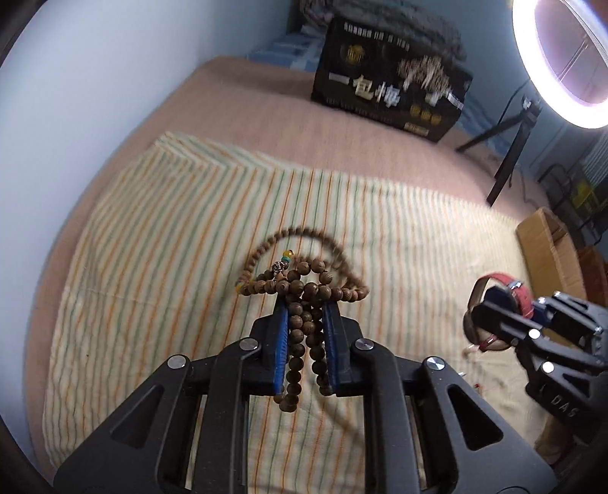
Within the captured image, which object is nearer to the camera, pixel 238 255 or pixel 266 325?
pixel 266 325

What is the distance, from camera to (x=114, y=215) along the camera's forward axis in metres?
0.155

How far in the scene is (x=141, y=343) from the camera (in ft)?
0.405

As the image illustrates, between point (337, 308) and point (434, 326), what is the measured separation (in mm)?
122

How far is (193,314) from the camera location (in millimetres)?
142

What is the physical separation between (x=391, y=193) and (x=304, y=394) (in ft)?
0.677

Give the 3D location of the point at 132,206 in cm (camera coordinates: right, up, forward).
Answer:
(-15.1, 3.4, 16.4)

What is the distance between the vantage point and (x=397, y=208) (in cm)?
22.6

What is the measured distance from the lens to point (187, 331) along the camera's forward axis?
137 millimetres

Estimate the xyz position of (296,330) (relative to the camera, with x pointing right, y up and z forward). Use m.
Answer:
(-0.004, -0.042, 0.112)

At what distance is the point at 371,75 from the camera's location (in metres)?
0.258

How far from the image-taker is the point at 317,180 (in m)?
0.219

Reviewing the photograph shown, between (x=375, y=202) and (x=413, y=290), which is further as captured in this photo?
(x=375, y=202)

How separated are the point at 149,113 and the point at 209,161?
0.167 meters

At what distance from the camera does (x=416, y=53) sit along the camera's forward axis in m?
0.214

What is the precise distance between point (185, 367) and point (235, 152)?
0.205m

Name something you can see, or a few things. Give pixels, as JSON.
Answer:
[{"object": "glowing ring light", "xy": [562, 57]}]

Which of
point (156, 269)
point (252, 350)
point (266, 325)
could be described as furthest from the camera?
point (156, 269)
